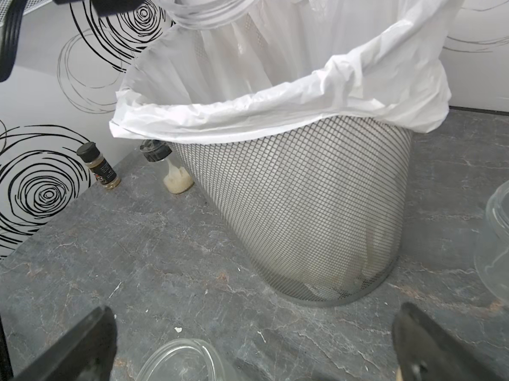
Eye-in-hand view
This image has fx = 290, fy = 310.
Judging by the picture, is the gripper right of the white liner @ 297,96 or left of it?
Left.
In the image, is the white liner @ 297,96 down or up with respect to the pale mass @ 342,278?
Up.
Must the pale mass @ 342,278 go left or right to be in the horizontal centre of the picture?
Left.
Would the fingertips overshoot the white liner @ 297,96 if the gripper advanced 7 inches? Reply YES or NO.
YES.
